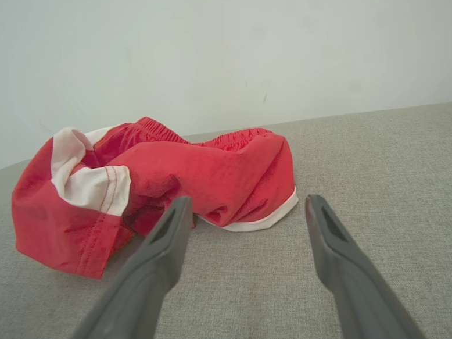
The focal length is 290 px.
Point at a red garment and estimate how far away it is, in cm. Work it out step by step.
Pixel: (104, 178)
Edges: (11, 212), (293, 174)
Apparent size = √((293 - 11)² + (212 - 174)²) = 285 px
True size ≈ 21.3 cm
Depth = focal length · true size / apparent size = 290 · 21.3 / 285 = 21.7 cm
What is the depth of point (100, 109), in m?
0.667
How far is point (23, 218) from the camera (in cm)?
20.0
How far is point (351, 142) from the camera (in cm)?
33.4
